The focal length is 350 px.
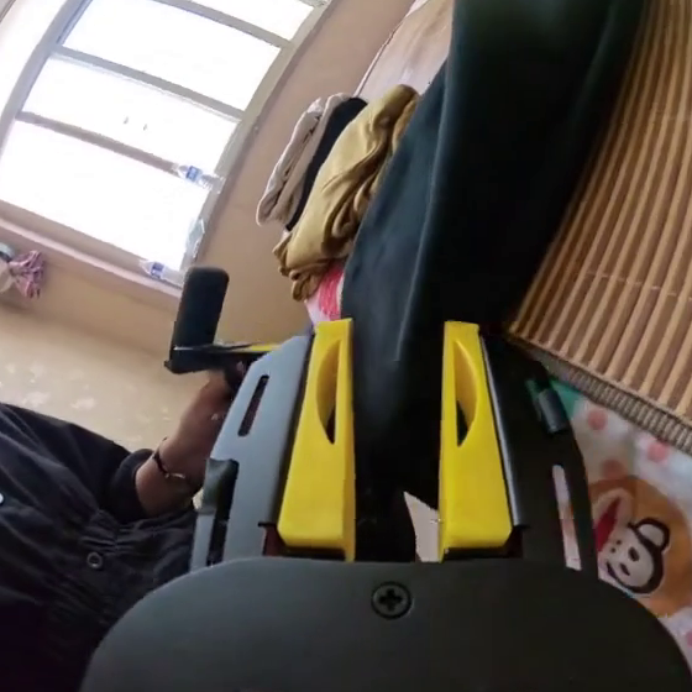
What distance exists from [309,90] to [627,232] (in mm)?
1635

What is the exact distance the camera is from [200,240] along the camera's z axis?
1475mm

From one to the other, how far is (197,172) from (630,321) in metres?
1.697

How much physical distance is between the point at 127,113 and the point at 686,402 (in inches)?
81.54

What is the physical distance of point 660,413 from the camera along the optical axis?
0.091 meters

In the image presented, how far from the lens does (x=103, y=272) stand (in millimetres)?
1394

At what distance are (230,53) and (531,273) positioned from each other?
1.957 metres

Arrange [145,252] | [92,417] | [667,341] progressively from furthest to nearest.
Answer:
1. [145,252]
2. [92,417]
3. [667,341]

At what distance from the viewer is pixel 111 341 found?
1.505m

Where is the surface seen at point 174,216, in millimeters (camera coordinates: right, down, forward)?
(-849, -614, 1530)

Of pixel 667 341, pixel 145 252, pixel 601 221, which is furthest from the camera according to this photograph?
pixel 145 252

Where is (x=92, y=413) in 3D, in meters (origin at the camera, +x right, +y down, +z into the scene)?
(-0.892, 0.234, 1.034)

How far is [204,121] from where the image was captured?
1.414 m

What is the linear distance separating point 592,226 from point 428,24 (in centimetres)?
81.3

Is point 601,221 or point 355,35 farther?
point 355,35

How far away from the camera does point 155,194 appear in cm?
147.6

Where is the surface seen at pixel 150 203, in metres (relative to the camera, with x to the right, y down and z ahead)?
(-0.977, -0.679, 1.485)

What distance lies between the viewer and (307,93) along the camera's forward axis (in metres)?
1.306

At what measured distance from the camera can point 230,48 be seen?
131.2cm

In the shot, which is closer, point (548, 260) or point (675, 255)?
point (675, 255)

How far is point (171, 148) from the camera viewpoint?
1.423 meters

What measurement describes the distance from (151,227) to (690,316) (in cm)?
189.0
